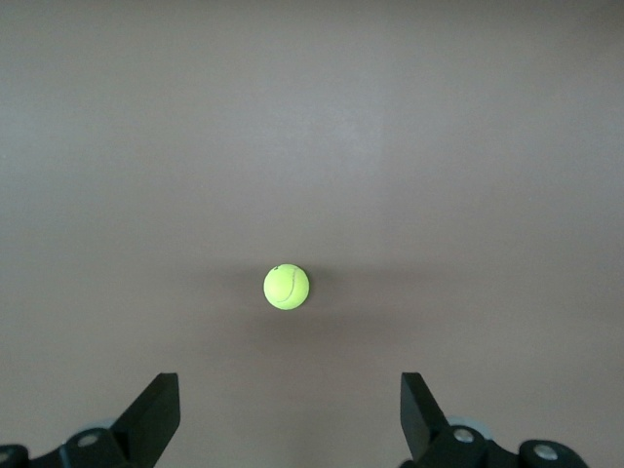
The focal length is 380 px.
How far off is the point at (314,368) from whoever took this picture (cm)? Looks like 58.4 cm.
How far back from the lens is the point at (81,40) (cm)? It's 52.8 cm away.
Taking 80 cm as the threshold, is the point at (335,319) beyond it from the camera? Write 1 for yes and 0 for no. 0
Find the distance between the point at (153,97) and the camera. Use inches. It's roughly 20.7 in from the lens.
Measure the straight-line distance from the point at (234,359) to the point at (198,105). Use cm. Somewhere around 38.0 cm.
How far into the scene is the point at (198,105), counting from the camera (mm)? 529 mm, roughly.
